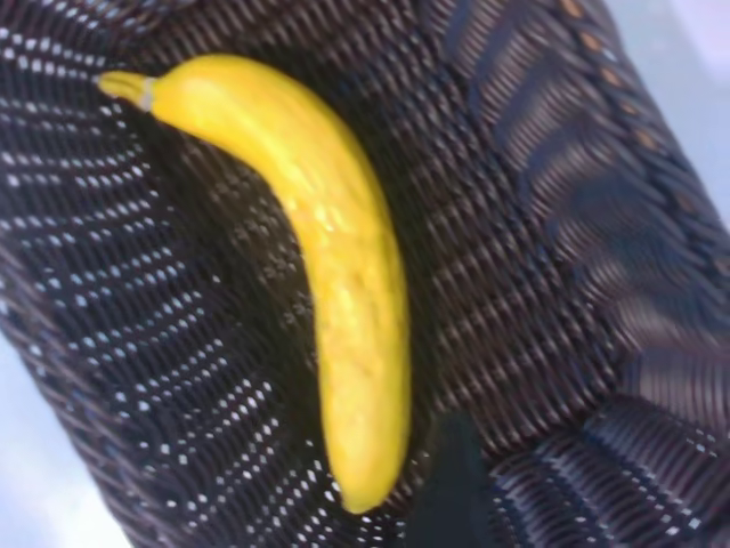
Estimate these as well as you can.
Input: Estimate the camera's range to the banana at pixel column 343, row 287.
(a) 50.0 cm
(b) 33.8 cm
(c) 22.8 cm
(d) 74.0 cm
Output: (c)
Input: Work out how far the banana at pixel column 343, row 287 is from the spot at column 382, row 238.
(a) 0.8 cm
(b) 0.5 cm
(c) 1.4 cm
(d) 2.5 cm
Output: (d)
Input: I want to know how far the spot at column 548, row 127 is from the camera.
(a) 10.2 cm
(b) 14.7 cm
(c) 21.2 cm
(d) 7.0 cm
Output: (c)
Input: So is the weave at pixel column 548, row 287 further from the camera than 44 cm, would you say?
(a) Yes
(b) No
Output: (b)
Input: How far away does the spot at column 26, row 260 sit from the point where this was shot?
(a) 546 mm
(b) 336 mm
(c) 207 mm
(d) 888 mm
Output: (c)
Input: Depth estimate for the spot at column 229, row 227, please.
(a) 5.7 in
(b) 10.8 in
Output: (b)
